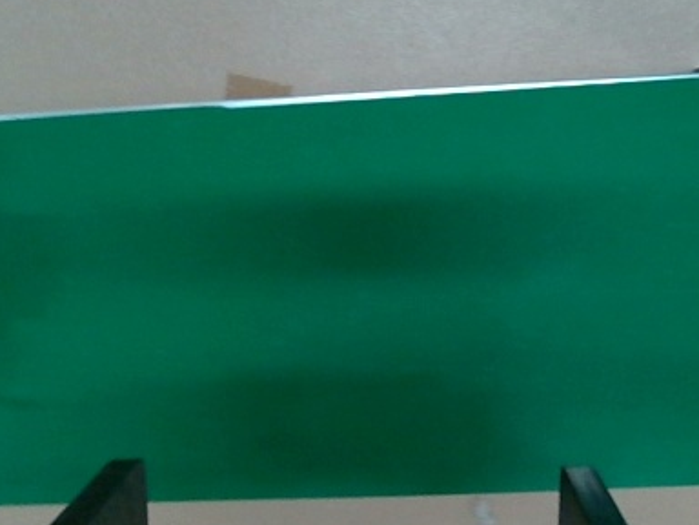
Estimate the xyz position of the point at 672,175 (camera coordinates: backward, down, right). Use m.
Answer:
(-0.228, -0.029, 0.109)

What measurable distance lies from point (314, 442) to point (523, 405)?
0.078 metres

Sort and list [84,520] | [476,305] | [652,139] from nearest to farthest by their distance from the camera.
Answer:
[84,520] → [652,139] → [476,305]

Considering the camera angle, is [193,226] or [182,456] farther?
[182,456]

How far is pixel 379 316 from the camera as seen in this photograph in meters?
0.252

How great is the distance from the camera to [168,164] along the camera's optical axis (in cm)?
24.9

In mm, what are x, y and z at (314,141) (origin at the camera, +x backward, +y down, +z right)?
(-241, -41, -12)

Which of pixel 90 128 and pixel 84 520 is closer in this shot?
pixel 84 520

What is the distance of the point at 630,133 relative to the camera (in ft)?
0.743

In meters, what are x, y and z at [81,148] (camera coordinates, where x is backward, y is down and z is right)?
(-0.252, -0.040, -0.093)

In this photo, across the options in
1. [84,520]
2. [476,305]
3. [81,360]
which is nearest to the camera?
[84,520]

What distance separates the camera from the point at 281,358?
260 millimetres

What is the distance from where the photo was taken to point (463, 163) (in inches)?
9.29

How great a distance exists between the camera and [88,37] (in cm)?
31.3

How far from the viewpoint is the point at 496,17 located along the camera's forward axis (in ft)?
0.945

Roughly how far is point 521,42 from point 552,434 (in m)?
0.159

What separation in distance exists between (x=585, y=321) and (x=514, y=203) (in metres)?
0.049

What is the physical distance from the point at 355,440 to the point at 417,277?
0.066 meters

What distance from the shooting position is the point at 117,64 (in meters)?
0.314

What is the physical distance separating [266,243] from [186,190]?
0.033 m

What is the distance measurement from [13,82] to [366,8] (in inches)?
6.38

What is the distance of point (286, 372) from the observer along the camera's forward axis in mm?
261

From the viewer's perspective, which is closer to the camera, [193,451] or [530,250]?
[530,250]
